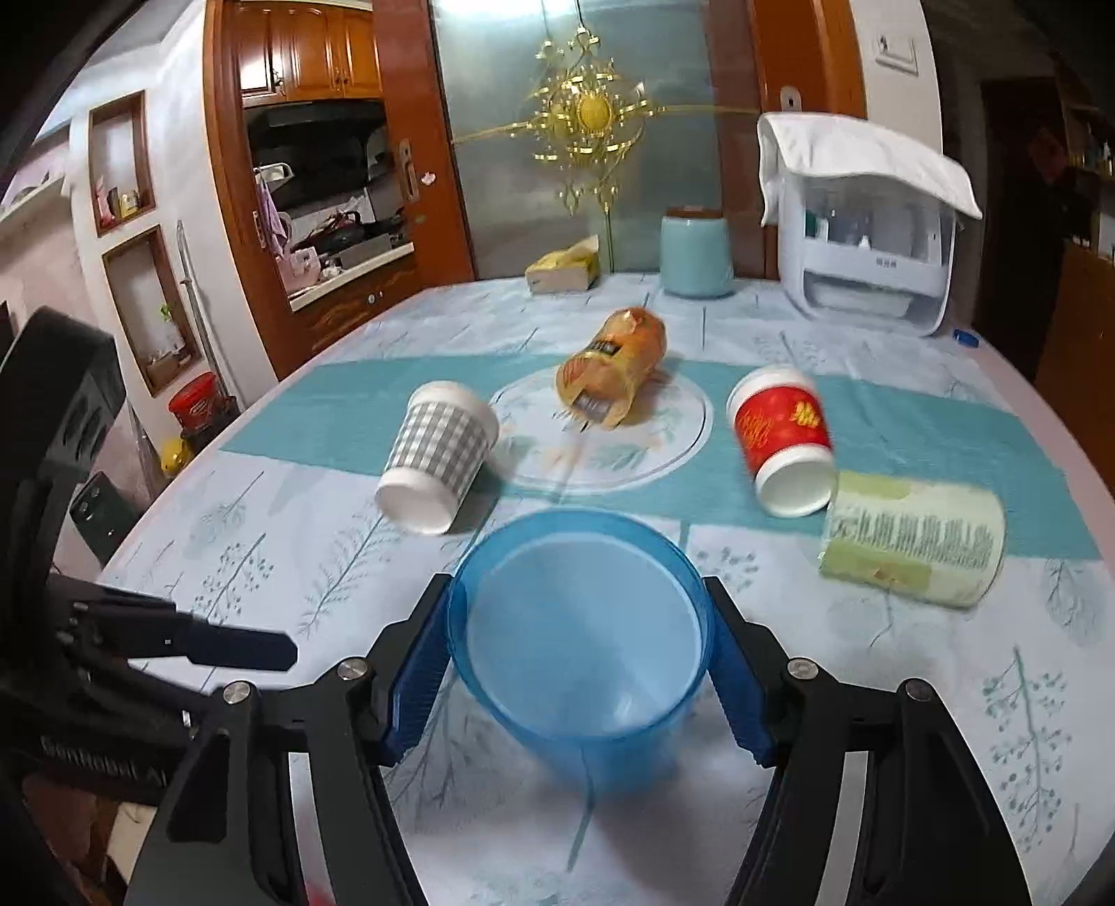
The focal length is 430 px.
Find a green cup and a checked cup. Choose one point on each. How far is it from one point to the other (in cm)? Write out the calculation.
Green cup: pixel (913, 541), depth ≈ 16.6 cm
Checked cup: pixel (436, 454), depth ≈ 26.6 cm
Difference across the image ≈ 26.6 cm
Depth difference = 26.6 - 16.6 = 10.0 cm
Total distance = √(difference across the image² + depth difference²) = √(26.6² + 10.0²) = 28.4 cm
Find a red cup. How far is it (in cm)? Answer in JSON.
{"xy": [785, 436], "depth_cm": 23.7}
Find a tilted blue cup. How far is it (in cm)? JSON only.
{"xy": [582, 628], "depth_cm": 11.6}
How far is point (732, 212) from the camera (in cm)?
67.2
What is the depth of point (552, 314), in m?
0.606
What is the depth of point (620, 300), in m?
0.624
